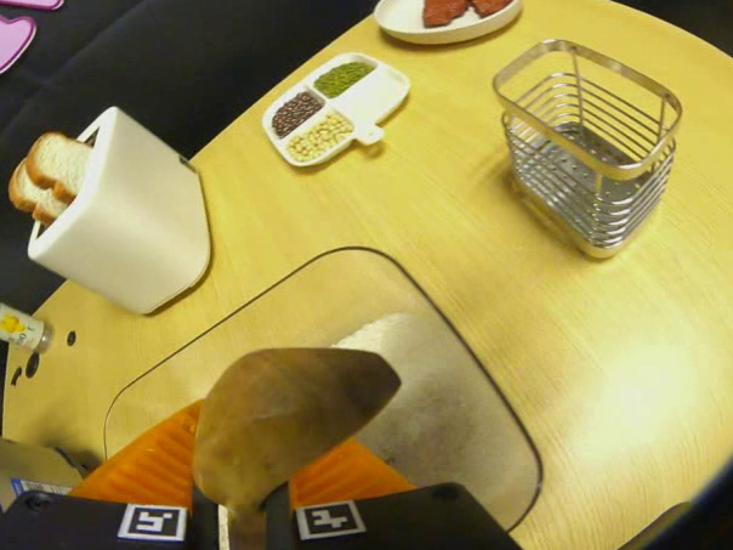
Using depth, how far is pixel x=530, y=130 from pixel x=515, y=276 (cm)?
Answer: about 10.1 cm
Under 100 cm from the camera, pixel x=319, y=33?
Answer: yes
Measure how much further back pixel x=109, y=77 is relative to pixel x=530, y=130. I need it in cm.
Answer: about 21.1 cm
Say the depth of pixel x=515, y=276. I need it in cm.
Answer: about 24.4 cm
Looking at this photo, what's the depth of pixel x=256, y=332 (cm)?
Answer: about 32.0 cm
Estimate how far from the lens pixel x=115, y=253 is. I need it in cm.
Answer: about 29.3 cm
